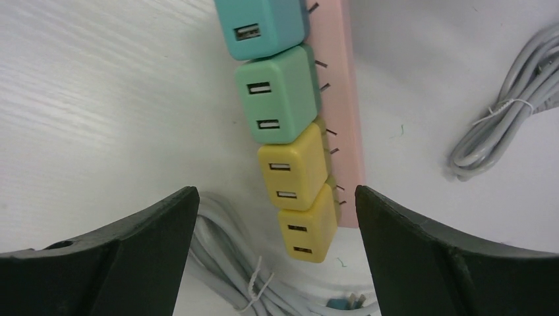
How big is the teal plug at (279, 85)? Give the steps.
Actual size ≈ 3.9 cm
Edge pixels: (271, 57), (295, 138)
Size in pixels = √((295 − 271)² + (138 − 57)²) = 84 px
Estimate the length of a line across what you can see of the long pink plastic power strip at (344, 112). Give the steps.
Actual size ≈ 2.1 cm
Edge pixels: (320, 114), (358, 111)
Size in pixels = √((358 − 320)² + (114 − 111)²) = 38 px
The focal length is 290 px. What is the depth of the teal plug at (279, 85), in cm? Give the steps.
Depth = focal length × actual size / size in pixels = 290 × 3.9 / 84 = 13.5 cm
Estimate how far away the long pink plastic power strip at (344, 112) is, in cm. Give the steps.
Depth = focal length × actual size / size in pixels = 290 × 2.1 / 38 = 16.0 cm
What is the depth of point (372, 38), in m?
0.221
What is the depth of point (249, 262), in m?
0.196
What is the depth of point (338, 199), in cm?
18.6
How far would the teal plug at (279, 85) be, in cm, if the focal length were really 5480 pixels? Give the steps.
Depth = focal length × actual size / size in pixels = 5480 × 3.9 / 84 = 254.4 cm
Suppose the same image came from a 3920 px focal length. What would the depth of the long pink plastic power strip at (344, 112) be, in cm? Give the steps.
Depth = focal length × actual size / size in pixels = 3920 × 2.1 / 38 = 216.6 cm
